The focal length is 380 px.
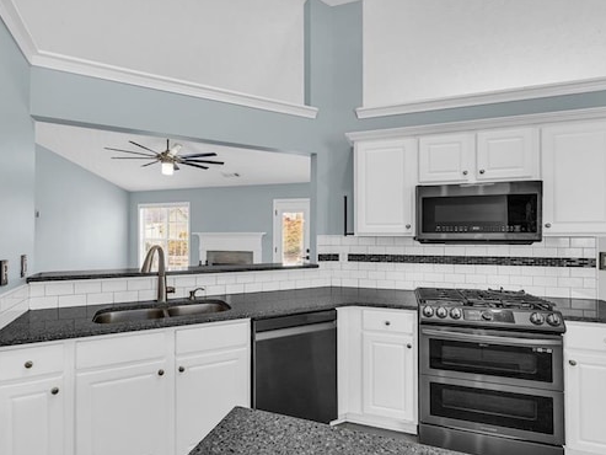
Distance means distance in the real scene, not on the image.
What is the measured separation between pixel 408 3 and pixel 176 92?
2.14m

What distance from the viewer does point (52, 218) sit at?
6.58m

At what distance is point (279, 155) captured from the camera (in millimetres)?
6204

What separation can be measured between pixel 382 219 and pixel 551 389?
1507mm

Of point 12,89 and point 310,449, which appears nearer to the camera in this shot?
point 310,449

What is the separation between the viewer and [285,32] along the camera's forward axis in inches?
145

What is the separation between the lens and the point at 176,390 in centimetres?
207

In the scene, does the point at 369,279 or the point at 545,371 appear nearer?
the point at 545,371

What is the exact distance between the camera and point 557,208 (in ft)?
8.76

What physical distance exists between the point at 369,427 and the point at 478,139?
221 cm

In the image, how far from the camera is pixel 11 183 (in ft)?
6.52

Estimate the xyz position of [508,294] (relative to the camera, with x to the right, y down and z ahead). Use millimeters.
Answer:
(1480, 485, 2821)

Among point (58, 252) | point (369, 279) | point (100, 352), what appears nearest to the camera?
point (100, 352)

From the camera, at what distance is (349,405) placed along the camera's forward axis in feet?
8.97

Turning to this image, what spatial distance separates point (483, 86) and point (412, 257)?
2.27 m

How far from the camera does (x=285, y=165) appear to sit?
6.72m

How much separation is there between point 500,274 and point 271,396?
201 cm

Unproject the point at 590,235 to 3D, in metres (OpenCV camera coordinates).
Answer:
(1.92, 0.05, 2.63)

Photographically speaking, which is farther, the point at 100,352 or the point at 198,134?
the point at 198,134

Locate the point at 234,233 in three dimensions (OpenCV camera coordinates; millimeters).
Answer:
(-1463, 115, 7961)

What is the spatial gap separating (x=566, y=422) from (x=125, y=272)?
2.90 metres

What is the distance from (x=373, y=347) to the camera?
8.76 feet

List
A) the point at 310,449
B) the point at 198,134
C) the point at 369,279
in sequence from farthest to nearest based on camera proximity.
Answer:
the point at 369,279 > the point at 198,134 > the point at 310,449
